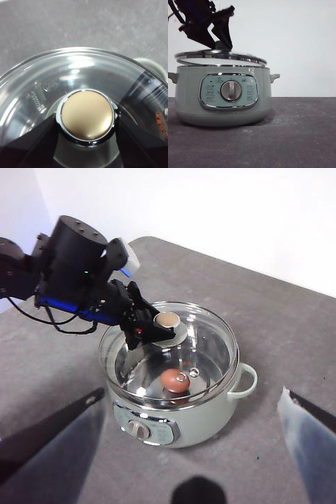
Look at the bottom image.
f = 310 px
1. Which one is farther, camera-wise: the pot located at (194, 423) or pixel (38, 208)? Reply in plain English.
Pixel (38, 208), it's more distant.
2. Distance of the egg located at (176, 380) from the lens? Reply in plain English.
I'd say 22.8 inches.
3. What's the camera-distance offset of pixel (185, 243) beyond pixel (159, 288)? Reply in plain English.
6.0 inches, approximately.
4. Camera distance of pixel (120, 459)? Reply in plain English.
Depth: 22.2 inches.
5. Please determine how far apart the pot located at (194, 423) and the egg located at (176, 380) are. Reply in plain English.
It's about 4.0 inches.
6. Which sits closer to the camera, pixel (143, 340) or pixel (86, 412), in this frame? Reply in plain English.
Pixel (86, 412) is closer to the camera.
